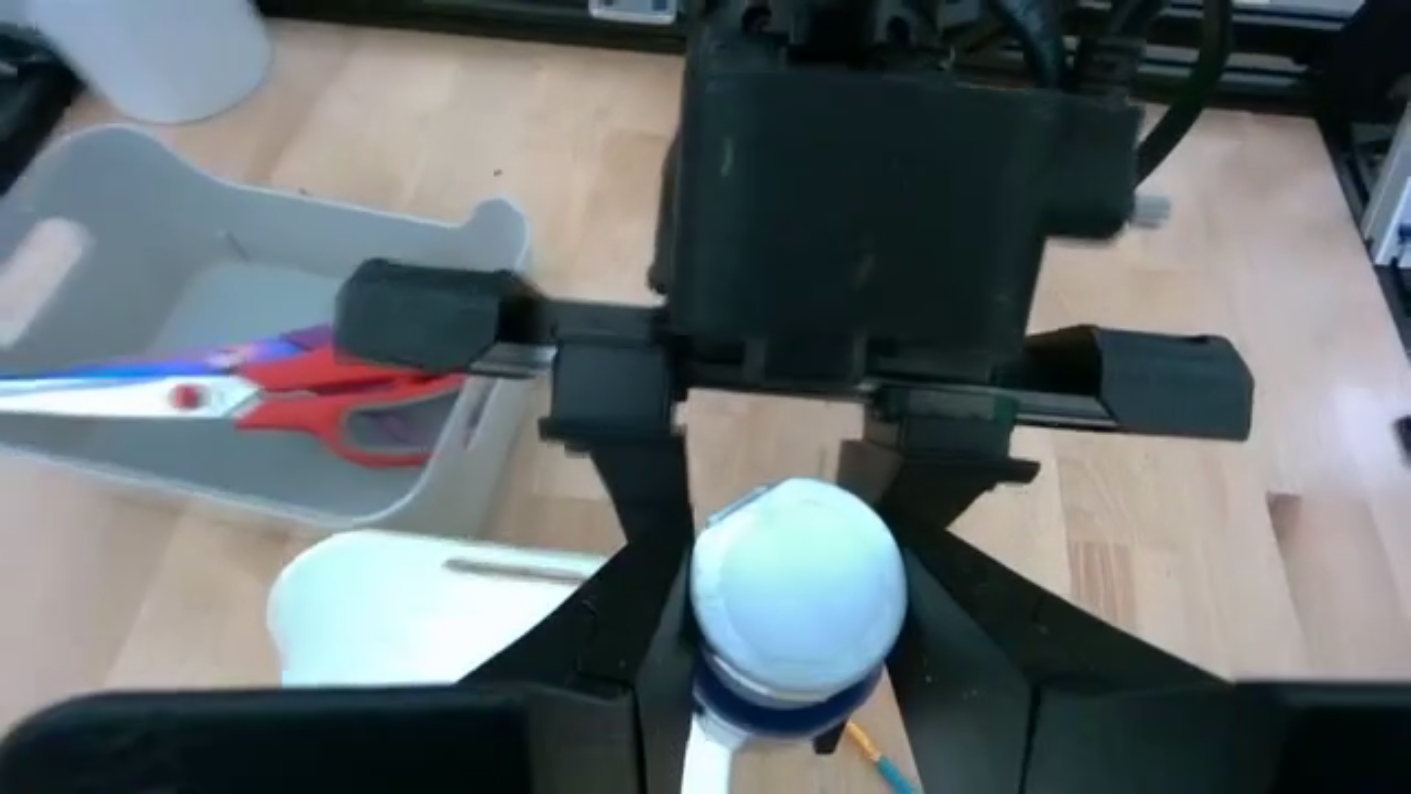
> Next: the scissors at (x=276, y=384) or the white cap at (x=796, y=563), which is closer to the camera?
The white cap
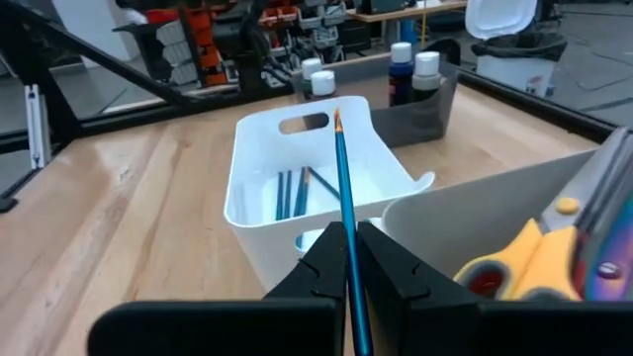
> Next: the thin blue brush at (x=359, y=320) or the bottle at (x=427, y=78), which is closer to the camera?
The thin blue brush
